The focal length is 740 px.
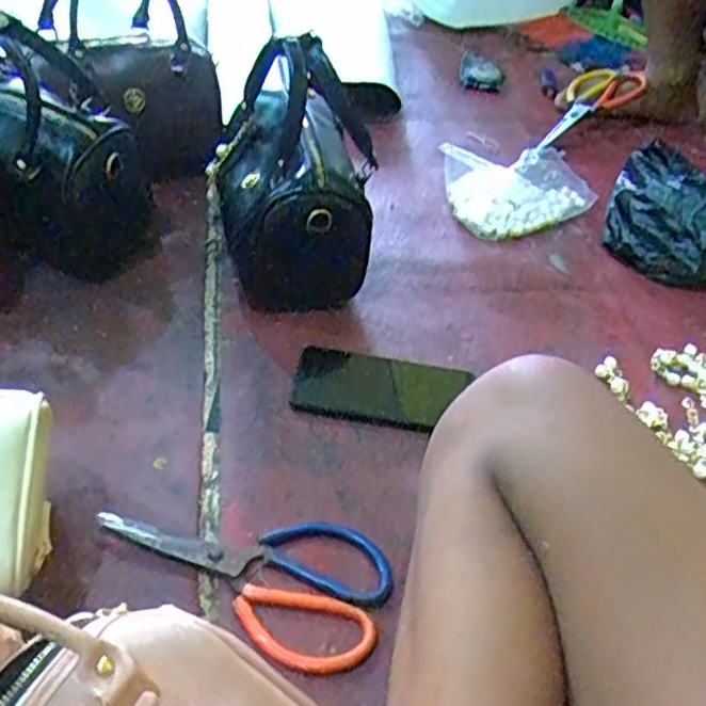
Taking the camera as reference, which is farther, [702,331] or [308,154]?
[702,331]

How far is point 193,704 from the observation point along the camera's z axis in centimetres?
34.7

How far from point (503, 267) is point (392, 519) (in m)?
0.388

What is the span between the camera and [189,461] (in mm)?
617

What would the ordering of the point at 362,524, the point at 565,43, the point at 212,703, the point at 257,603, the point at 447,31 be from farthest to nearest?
the point at 565,43, the point at 447,31, the point at 362,524, the point at 257,603, the point at 212,703

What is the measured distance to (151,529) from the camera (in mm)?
560

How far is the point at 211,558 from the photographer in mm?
540

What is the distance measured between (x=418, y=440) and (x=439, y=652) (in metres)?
0.260

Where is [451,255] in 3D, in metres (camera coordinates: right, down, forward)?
(0.115, -0.114, 0.862)

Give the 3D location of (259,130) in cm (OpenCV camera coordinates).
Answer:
(-10.0, -23.8, 78.9)

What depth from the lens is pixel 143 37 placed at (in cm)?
93.1

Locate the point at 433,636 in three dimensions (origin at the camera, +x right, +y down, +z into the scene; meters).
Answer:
(0.044, 0.156, 0.406)

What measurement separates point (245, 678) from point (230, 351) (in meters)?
0.390

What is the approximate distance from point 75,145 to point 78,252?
10.1 centimetres

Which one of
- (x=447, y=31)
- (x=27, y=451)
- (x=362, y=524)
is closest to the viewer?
(x=27, y=451)

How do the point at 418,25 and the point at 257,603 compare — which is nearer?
the point at 257,603

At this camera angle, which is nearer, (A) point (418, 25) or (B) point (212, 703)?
(B) point (212, 703)

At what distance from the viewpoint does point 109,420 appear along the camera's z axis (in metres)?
0.639

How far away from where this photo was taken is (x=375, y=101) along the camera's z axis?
0.983m

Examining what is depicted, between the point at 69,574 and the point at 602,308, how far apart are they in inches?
23.69

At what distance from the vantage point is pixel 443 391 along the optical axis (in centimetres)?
67.5

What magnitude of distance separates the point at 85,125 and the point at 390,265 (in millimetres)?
343

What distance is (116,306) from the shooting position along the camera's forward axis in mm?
736
